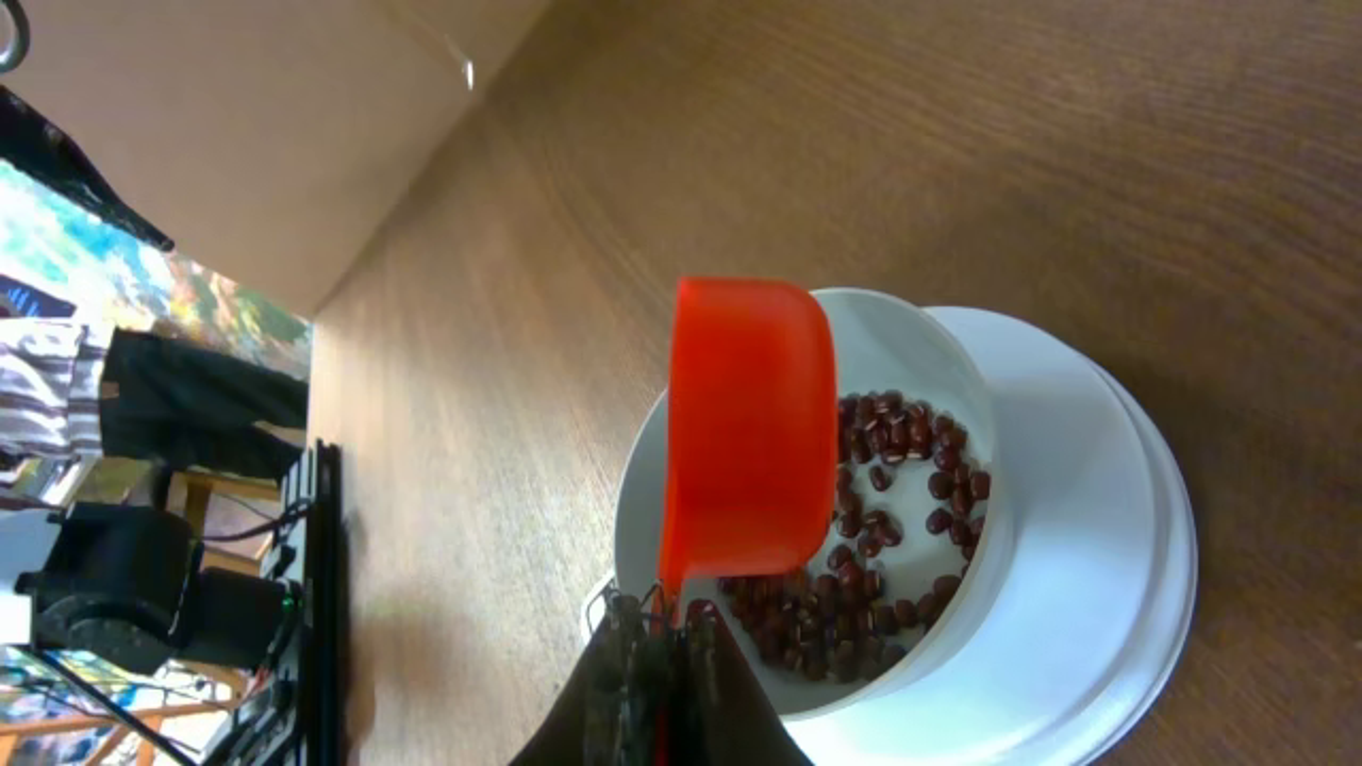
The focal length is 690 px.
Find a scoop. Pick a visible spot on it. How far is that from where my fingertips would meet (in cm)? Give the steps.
Where the fingertips would meet: at (673, 635), depth ≈ 9.5 cm
Scoop: at (754, 371), depth ≈ 10.4 cm
Ahead = object depth - fingertip depth = 10.4 - 9.5 = 0.9 cm
Right of the fingertips ≈ 1.2 cm
Down from the fingertips ≈ -3.6 cm
Straight-line distance = √(ahead² + right² + down²) = √(0.9² + 1.2² + (-3.6)²) = 3.9 cm
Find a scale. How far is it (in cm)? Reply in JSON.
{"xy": [1048, 684], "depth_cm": 16.8}
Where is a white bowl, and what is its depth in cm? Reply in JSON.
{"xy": [901, 352], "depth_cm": 20.4}
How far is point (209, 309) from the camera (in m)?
2.458
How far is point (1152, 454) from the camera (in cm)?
18.0
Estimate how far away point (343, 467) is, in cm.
63.8
